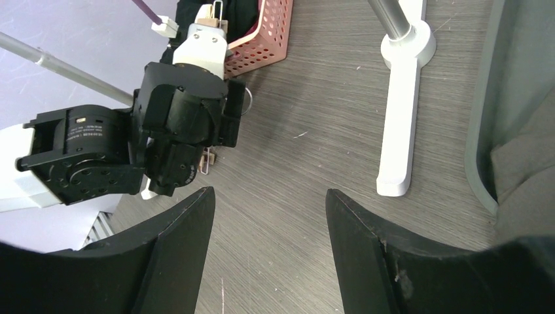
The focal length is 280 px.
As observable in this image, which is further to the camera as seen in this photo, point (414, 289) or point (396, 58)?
point (396, 58)

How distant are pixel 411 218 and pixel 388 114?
11.9 cm

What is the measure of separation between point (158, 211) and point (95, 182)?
0.365 m

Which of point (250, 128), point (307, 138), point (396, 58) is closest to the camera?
point (396, 58)

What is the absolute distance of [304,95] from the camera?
440mm

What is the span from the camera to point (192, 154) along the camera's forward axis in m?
0.280

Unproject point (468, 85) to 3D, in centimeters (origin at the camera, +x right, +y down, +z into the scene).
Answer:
(20.9, -8.1, 30.2)

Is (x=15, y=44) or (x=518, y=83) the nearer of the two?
(x=518, y=83)

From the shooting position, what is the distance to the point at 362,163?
1.147ft

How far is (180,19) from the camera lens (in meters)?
0.523

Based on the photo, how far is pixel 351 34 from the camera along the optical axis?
41.9 centimetres

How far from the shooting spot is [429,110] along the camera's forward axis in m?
0.319

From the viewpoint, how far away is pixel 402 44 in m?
0.322

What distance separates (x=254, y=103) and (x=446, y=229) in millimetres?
349

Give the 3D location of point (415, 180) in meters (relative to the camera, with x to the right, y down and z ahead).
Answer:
(0.154, 0.022, 0.306)

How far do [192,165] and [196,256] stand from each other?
0.610 ft

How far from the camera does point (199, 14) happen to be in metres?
0.474
